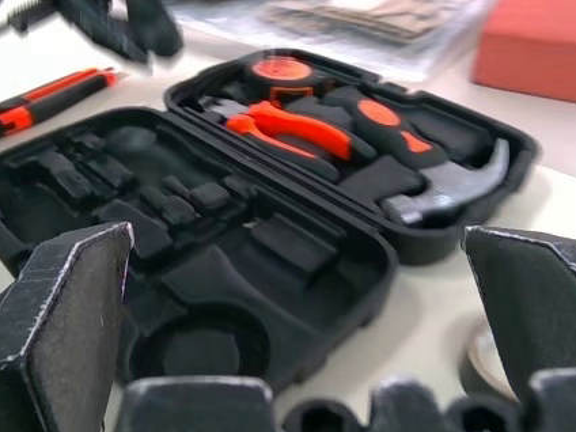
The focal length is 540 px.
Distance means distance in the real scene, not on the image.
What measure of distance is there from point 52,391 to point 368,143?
305 mm

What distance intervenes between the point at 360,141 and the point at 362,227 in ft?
0.270

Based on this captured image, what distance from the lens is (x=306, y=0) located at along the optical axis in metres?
0.599

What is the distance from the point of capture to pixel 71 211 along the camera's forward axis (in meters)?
0.312

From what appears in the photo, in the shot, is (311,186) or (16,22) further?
(16,22)

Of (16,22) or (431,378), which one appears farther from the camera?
(16,22)

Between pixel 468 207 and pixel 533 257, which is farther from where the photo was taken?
pixel 468 207

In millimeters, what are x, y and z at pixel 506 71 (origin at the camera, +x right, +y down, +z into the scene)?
(181, -120, 455)

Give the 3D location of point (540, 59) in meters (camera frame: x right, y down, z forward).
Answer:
(0.202, -0.126, 0.441)

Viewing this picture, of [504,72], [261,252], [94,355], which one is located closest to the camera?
[94,355]

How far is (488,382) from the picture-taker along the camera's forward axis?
0.216 m

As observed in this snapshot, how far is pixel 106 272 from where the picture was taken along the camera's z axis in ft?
0.278

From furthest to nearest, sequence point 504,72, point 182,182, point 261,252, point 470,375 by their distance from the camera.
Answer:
point 504,72
point 182,182
point 261,252
point 470,375

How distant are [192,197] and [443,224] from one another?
0.139 metres

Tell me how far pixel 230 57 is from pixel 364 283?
33.6 cm

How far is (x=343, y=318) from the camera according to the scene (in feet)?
0.747

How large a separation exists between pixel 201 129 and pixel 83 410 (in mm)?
300

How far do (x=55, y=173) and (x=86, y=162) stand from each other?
0.072ft

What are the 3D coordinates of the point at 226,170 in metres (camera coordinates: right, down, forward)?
(-0.037, -0.028, 0.323)

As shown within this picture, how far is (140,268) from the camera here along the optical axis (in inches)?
10.65

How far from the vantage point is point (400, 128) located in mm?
346

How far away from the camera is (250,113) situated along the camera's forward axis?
1.229 feet

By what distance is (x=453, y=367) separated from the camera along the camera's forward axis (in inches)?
9.39
